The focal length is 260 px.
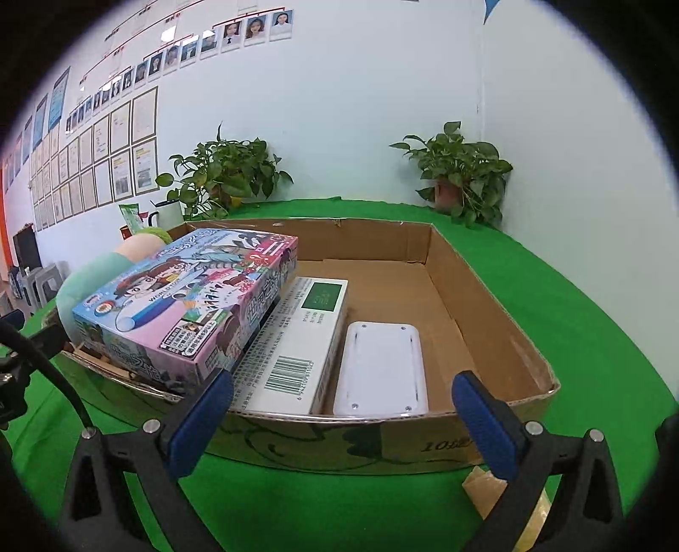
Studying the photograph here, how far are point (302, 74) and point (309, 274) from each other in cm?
97.4

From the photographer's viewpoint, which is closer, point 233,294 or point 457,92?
point 233,294

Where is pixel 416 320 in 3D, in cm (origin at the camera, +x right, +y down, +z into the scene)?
(8.3, 3.1, 27.9)

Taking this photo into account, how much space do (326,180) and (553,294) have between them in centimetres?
93.5

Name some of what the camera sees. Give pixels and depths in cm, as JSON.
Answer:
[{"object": "shallow cardboard box", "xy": [488, 306], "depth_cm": 19.5}, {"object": "flat white case", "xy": [382, 370], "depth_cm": 17.3}, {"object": "tan packet", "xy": [482, 488], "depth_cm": 10.0}, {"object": "green label", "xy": [321, 297], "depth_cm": 24.6}, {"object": "colourful toy carton", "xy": [191, 297], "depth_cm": 13.6}]

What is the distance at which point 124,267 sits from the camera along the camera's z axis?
0.620 ft

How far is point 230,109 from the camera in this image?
2.854 feet

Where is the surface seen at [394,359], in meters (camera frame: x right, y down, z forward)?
(0.038, 0.048, 0.181)

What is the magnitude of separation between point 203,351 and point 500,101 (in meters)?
1.115

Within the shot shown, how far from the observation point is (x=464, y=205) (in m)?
0.787

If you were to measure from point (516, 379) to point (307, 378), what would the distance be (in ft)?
0.466

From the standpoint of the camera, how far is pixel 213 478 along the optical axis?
123 millimetres

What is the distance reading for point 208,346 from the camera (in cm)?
10.8

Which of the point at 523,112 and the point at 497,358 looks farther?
the point at 523,112

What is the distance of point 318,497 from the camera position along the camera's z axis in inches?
4.80

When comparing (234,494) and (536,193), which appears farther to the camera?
(536,193)

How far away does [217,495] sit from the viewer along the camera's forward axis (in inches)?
4.43

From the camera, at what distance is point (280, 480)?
0.130 m
